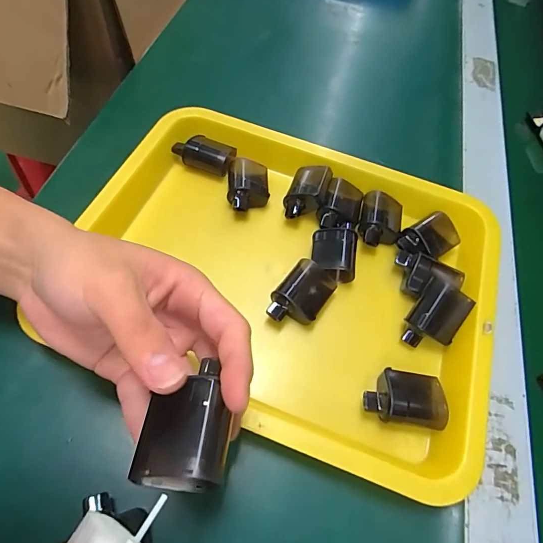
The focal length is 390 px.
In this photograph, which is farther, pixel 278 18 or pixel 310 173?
pixel 278 18

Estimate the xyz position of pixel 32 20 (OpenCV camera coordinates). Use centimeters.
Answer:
(-24.2, -25.4, 39.3)

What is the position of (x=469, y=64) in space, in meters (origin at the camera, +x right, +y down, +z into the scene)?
(0.270, -0.281, 0.528)

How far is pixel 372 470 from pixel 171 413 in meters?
0.135

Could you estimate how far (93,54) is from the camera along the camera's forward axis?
473 millimetres

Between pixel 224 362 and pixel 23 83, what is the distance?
429 millimetres

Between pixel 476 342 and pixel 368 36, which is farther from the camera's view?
pixel 368 36

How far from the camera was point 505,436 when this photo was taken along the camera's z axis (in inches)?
11.15

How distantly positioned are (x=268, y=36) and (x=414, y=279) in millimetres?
414

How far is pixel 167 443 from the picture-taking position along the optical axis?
0.176m

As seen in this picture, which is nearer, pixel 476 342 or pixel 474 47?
pixel 476 342

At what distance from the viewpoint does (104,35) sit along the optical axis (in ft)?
1.483

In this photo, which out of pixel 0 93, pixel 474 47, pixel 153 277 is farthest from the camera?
pixel 474 47

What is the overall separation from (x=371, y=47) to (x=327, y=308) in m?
0.427

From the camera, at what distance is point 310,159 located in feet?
1.231

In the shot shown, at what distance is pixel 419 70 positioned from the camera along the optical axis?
52.7 cm

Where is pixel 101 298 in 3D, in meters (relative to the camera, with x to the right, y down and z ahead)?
(-0.075, 0.012, 0.171)

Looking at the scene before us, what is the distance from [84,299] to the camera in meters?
0.173

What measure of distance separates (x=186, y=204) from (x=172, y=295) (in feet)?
0.607

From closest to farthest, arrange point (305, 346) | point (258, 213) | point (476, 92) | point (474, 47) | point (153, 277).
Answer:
point (153, 277) < point (305, 346) < point (258, 213) < point (476, 92) < point (474, 47)

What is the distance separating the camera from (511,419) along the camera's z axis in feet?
0.949

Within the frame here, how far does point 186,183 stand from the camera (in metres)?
0.379

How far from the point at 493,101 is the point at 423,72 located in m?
0.101
